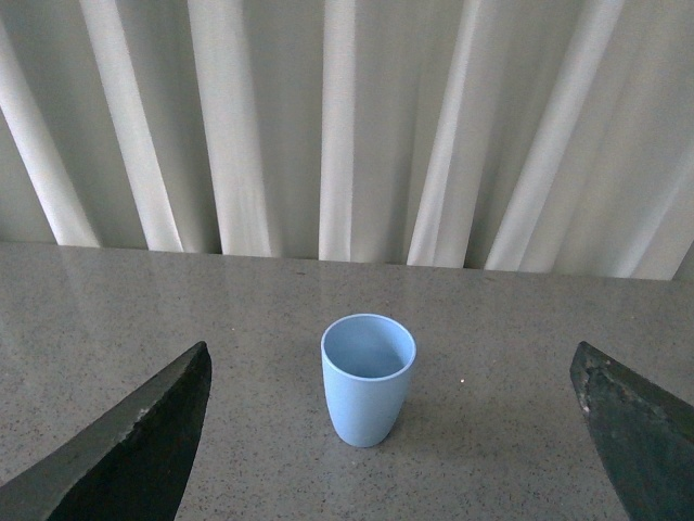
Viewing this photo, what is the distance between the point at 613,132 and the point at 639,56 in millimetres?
89

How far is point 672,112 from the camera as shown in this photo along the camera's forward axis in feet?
1.720

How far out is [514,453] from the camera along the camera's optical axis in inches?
15.27

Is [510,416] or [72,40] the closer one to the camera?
[510,416]

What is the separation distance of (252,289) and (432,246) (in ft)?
0.872

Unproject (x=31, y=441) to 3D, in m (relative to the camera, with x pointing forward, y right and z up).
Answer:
(0.388, -0.285, -0.158)

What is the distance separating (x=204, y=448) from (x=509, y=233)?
1.558 ft

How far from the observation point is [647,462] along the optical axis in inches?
3.03

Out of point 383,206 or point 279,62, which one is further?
point 383,206

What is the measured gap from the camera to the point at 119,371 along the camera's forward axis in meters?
0.462

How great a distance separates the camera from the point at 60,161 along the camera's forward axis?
1.968ft

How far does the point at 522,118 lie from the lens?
55.9 centimetres

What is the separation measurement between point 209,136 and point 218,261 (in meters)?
0.188

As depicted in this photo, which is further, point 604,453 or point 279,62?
point 279,62

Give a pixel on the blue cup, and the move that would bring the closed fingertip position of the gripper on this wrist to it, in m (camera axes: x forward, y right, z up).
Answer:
(367, 380), offset (0.219, 0.006, -0.063)

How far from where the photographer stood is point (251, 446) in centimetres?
38.9

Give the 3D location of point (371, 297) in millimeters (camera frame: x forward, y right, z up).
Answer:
(586, 34, -42)

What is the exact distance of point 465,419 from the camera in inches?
16.45
